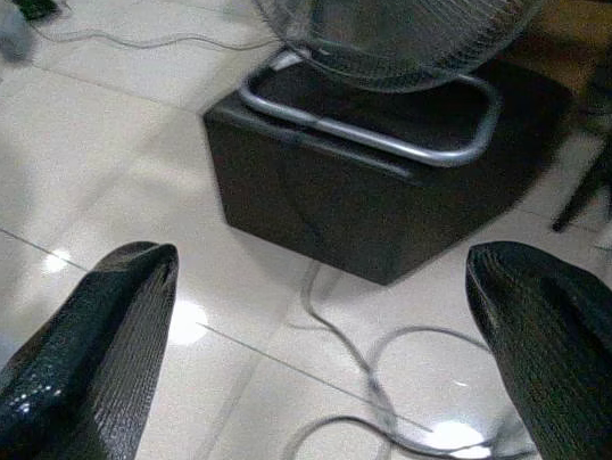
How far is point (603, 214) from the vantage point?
101.5 centimetres

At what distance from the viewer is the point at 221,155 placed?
0.83 m

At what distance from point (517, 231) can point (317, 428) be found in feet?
1.92

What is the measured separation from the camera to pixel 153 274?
3.18 inches

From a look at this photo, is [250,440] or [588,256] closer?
[250,440]

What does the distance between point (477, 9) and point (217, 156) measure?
0.49m

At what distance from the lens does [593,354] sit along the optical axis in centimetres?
6.7

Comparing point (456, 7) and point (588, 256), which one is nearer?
point (456, 7)

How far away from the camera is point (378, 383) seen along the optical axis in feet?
2.66

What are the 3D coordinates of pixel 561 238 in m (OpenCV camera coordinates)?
(0.536, 0.017, 0.992)

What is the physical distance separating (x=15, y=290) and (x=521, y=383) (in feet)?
3.43

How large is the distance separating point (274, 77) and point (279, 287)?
398 mm

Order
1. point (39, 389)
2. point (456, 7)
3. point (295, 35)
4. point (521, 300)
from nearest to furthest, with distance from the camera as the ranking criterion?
point (39, 389)
point (521, 300)
point (456, 7)
point (295, 35)

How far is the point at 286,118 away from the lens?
2.401 ft

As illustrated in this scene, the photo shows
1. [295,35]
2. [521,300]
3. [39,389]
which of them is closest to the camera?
[39,389]

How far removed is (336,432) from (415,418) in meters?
0.13

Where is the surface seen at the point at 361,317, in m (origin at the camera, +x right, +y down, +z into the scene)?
(0.103, 0.164, 0.882)

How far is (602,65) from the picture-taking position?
2.834 ft

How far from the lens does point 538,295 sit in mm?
79

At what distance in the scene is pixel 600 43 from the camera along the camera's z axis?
0.84 meters

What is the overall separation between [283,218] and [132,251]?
0.80 metres

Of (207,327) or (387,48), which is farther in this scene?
(207,327)

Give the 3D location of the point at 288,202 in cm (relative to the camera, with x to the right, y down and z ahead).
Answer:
(-3.2, -5.1, 84.1)
